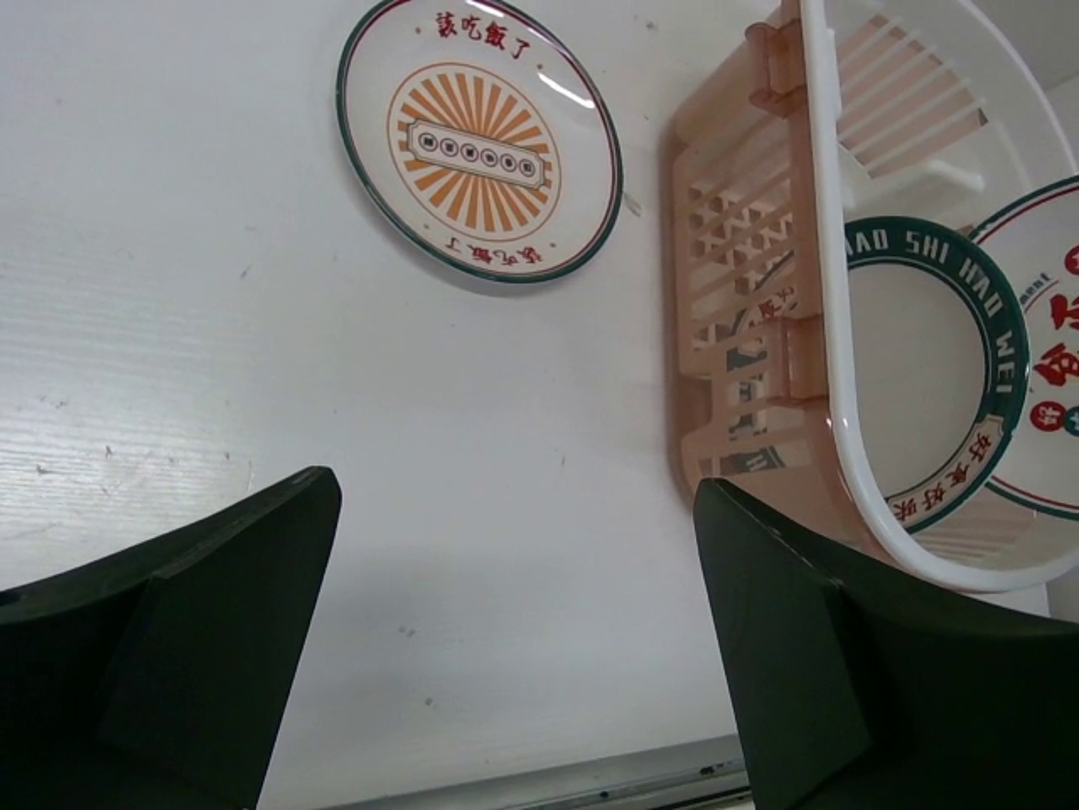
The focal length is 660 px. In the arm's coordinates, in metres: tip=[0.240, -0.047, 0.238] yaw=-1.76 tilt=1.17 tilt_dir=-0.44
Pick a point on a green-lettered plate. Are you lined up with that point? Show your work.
Green-lettered plate: pixel (933, 363)
Going straight down, the gripper lands at: (309, 526)
Error right in the picture ≈ 0.300 m
Error up in the picture ≈ 0.092 m
Picture right, in the arm's axes = (cos(yaw), sin(yaw)) = (cos(-1.76), sin(-1.76)) = (-0.188, -0.982)
Picture up, in the arm's axes = (-sin(yaw), cos(yaw)) = (0.982, -0.188)
Move = error right × picture right + error up × picture up = 0.300 × (-0.188, -0.982) + 0.092 × (0.982, -0.188) = (0.034, -0.312) m
Target = tip + move = (0.240, -0.047) + (0.034, -0.312) = (0.274, -0.359) m
Distance to move = √(0.034² + (-0.312)²) = 0.314 m
Lined up (within 0.02 m)? 0.314 ≥ 0.02, so no
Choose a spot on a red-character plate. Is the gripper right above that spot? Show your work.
Red-character plate: pixel (1056, 321)
Going straight down, the gripper lands at: (309, 526)
Error right in the picture ≈ 0.334 m
Error up in the picture ≈ 0.109 m
Picture right, in the arm's axes = (cos(yaw), sin(yaw)) = (cos(-1.76), sin(-1.76)) = (-0.188, -0.982)
Picture up, in the arm's axes = (-sin(yaw), cos(yaw)) = (0.982, -0.188)
Move = error right × picture right + error up × picture up = 0.334 × (-0.188, -0.982) + 0.109 × (0.982, -0.188) = (0.044, -0.348) m
Target = tip + move = (0.240, -0.047) + (0.044, -0.348) = (0.284, -0.395) m
Distance to move = √(0.044² + (-0.348)²) = 0.351 m
Lined up (within 0.02 m)? 0.351 ≥ 0.02, so no
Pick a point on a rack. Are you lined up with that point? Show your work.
Rack: pixel (825, 253)
Going straight down, the gripper lands at: (309, 526)
Error right in the picture ≈ 0.212 m
Error up in the picture ≈ 0.137 m
Picture right, in the arm's axes = (cos(yaw), sin(yaw)) = (cos(-1.76), sin(-1.76)) = (-0.188, -0.982)
Picture up, in the arm's axes = (-sin(yaw), cos(yaw)) = (0.982, -0.188)
Move = error right × picture right + error up × picture up = 0.212 × (-0.188, -0.982) + 0.137 × (0.982, -0.188) = (0.095, -0.234) m
Target = tip + move = (0.240, -0.047) + (0.095, -0.234) = (0.335, -0.281) m
Distance to move = √(0.095² + (-0.234)²) = 0.253 m
Lined up (within 0.02 m)? 0.253 ≥ 0.02, so no
